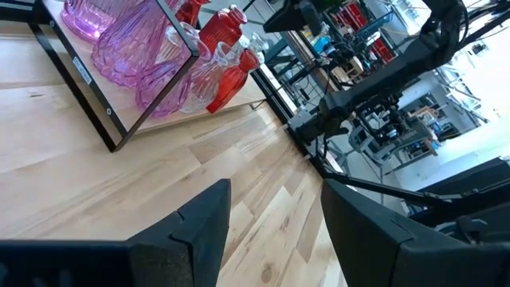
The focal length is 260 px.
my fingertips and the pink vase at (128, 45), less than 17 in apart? yes
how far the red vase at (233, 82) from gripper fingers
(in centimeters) 32
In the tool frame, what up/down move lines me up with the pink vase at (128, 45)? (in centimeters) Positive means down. -6
